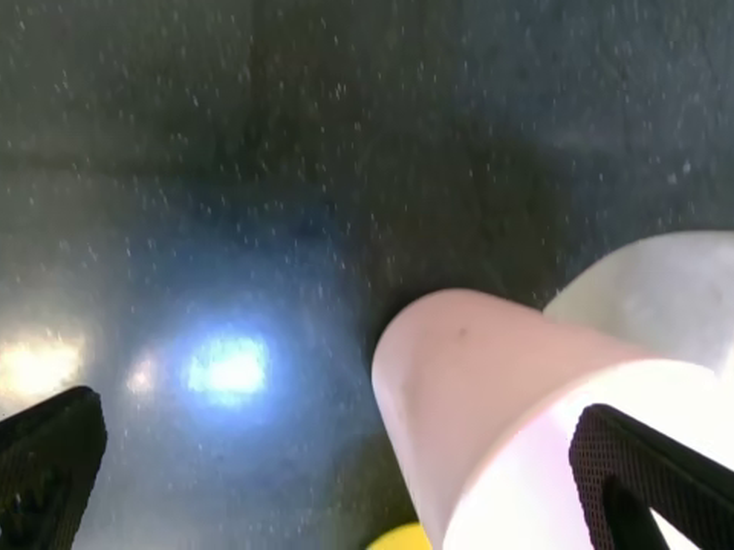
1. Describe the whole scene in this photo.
A pale pink cup lies tipped over on a dark, speckled, shiny surface, with a rounded whitish object behind it and a bit of something yellow at the bottom edge. Bright lights reflect off the surface on the left. Two black gripper fingers reach in from the lower corners.
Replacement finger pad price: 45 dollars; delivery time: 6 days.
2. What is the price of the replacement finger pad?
45 dollars
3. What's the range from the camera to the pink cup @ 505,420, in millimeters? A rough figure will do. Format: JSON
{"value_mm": 104}
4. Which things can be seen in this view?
A pale pink cup, a rounded whitish object, part of something yellow, two black gripper fingers and a dark shiny surface are in view.
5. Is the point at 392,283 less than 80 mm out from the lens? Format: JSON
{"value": false}
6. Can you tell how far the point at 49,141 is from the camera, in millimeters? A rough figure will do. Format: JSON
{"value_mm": 129}
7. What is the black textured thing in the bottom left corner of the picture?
A gripper finger
